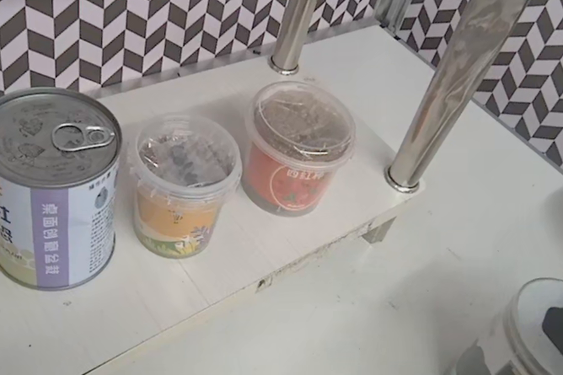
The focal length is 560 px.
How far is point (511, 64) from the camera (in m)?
0.736
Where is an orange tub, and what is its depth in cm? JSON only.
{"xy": [298, 146], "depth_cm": 37.5}
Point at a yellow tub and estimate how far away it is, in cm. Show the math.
Location: (184, 185)
Edges: (147, 247), (205, 118)
Apparent span = √((205 − 147)² + (247 − 118)²) = 141 px
True span ≈ 8.6 cm
Distance = focal length × true span ÷ apparent span = 560 × 8.6 ÷ 141 = 34.2 cm
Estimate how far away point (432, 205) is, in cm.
56.5
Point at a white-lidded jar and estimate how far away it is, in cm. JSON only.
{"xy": [526, 373], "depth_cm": 35.2}
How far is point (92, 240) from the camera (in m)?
0.326
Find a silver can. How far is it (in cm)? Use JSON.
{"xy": [47, 190], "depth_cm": 28.2}
